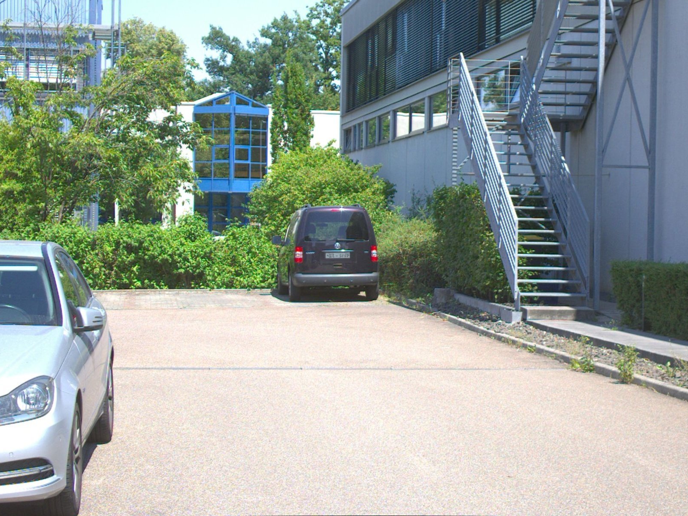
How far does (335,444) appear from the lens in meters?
10.7

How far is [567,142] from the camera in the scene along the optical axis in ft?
77.1

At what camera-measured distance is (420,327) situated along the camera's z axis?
74.4ft

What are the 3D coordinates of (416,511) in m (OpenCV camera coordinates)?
(0.40, 1.39, 8.15)

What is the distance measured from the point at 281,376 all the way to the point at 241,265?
17084 millimetres

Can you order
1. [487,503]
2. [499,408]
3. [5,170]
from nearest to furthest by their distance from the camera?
[487,503] < [499,408] < [5,170]

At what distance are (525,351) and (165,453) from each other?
367 inches

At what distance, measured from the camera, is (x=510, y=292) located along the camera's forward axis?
917 inches

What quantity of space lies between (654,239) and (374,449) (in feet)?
43.6

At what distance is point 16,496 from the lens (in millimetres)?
7099

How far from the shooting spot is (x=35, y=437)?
279 inches

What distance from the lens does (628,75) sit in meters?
24.2

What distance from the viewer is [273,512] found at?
8064mm

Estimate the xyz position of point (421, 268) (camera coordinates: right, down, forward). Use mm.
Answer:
(1486, 213, 28315)

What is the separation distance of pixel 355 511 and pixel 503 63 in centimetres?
2570

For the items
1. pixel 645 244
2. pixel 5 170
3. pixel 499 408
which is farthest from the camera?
pixel 5 170

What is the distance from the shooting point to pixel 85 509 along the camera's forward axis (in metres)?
7.58

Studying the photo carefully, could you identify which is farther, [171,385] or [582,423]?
[171,385]

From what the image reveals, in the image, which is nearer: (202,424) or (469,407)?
(202,424)

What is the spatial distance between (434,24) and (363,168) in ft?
19.0

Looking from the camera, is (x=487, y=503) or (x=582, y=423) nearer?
(x=487, y=503)

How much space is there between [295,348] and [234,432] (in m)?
8.03

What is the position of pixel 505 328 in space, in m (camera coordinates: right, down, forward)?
(2.36, 1.03, 21.51)
